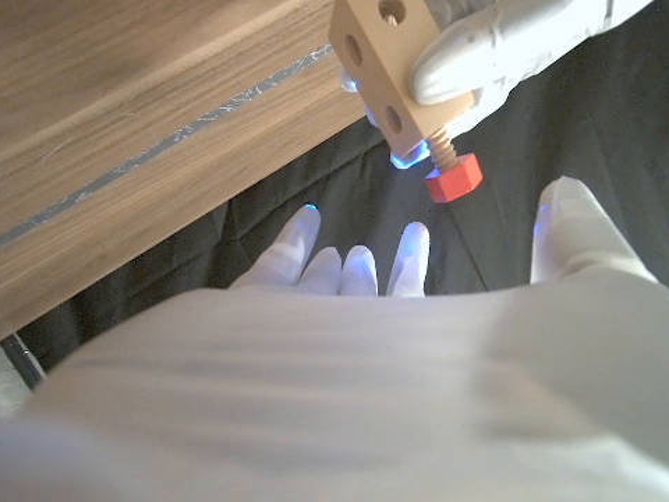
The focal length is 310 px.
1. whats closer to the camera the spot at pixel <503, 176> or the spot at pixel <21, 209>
The spot at pixel <21, 209>, I think.
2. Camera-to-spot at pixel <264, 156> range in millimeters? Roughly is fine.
497 millimetres from the camera.
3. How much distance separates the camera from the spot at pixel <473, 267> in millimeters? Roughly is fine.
Roughly 606 millimetres.
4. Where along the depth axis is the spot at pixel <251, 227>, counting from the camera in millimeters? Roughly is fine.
Estimated at 589 millimetres.
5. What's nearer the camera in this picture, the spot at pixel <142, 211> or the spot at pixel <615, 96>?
Going with the spot at pixel <142, 211>.
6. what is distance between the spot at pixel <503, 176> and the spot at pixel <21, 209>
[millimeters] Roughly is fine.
About 693 millimetres, straight-line.
